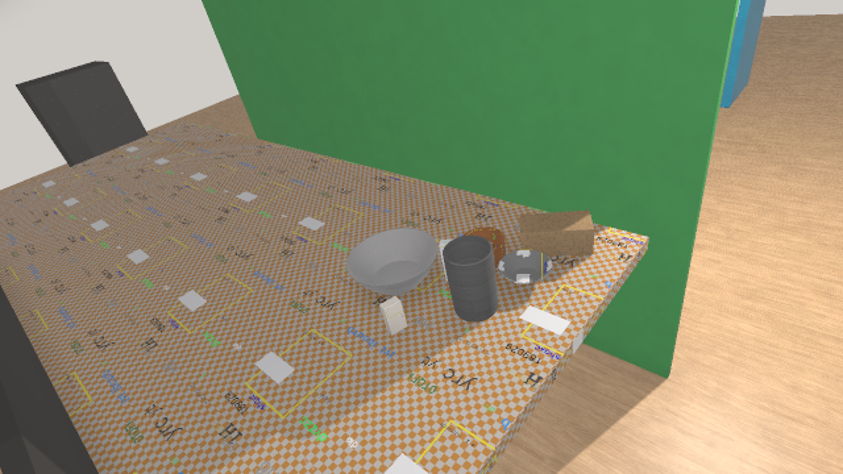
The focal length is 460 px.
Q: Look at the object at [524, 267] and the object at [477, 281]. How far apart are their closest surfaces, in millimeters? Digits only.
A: 22
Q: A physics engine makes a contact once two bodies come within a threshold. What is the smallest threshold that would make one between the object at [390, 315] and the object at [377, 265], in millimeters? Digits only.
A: 28
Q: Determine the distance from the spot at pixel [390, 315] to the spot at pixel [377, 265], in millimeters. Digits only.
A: 168
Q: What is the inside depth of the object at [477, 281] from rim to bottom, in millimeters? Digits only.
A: 106
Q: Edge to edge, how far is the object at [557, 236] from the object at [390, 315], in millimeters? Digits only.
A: 232
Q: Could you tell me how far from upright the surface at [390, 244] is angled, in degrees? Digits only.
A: 33
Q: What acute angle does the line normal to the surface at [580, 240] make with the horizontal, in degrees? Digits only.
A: 0
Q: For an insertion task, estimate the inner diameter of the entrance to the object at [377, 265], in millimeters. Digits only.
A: 150
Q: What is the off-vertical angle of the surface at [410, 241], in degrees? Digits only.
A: 33
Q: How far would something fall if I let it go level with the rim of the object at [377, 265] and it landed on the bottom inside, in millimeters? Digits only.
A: 48
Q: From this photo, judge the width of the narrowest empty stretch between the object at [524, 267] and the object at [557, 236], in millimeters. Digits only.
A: 9
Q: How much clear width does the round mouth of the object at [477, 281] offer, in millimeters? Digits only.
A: 65
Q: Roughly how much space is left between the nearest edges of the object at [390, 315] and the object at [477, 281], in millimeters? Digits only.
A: 74
